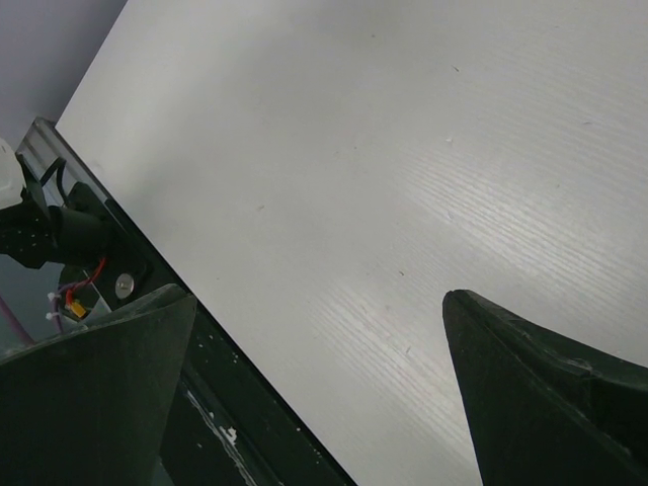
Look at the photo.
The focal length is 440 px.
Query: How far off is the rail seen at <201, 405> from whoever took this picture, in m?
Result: 0.407
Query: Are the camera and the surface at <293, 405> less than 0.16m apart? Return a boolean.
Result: False
